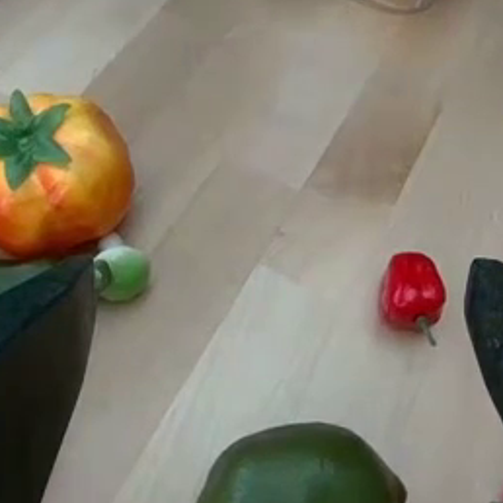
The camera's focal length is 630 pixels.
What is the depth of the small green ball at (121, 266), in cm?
29.8
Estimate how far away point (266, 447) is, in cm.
23.9
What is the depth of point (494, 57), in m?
0.405
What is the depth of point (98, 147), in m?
0.282
